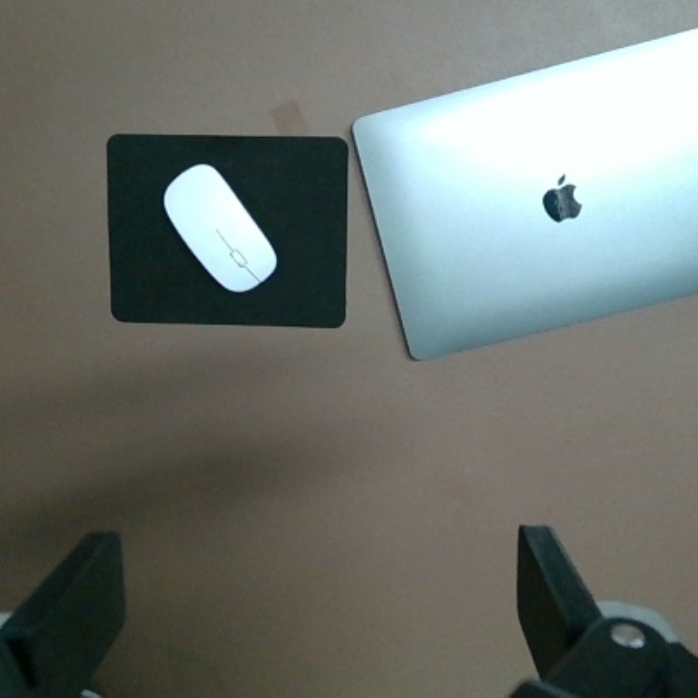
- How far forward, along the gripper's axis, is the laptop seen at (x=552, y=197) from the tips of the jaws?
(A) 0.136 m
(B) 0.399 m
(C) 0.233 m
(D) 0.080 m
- B
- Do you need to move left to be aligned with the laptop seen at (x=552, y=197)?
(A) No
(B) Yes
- A
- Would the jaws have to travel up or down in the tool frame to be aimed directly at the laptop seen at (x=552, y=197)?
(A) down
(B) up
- B
